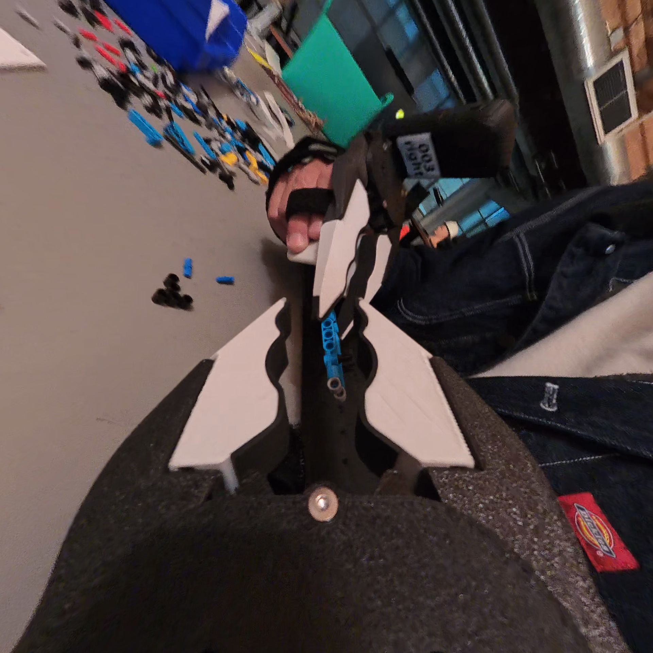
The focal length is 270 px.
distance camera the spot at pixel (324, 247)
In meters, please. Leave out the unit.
0.176
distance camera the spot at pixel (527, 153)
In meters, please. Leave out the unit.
4.368
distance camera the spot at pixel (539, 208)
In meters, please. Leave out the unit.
0.347
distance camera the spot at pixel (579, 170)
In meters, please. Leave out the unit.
3.708
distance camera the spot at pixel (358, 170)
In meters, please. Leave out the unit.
0.190
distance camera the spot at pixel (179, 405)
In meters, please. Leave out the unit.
0.076
